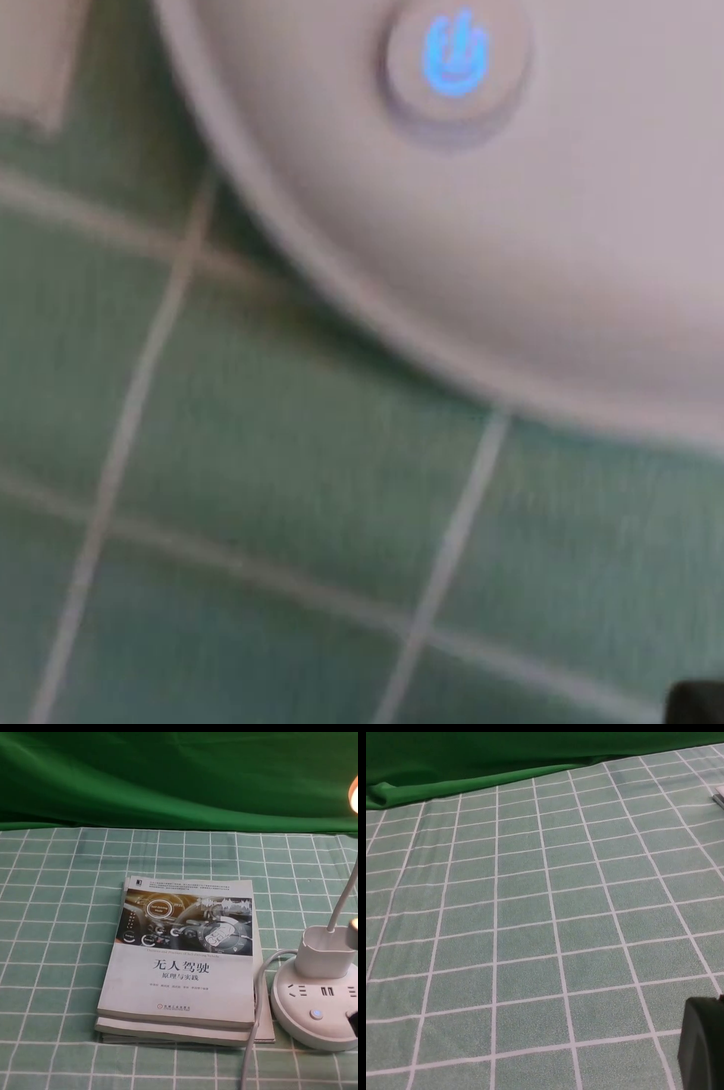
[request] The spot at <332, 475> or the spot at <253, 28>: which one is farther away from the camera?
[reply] Probably the spot at <332, 475>.
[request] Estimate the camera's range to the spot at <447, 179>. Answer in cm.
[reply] It's roughly 15.0 cm from the lens.
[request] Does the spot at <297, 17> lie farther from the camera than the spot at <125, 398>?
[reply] No.
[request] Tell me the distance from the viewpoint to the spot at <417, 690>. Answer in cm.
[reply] The camera is 18.8 cm from the spot at <417, 690>.
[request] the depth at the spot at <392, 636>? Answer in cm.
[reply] Estimated at 18.7 cm.
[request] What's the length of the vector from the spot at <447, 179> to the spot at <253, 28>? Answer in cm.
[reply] Around 2.7 cm, point to point.
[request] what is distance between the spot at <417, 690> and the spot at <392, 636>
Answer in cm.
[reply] Around 0.9 cm, point to point.
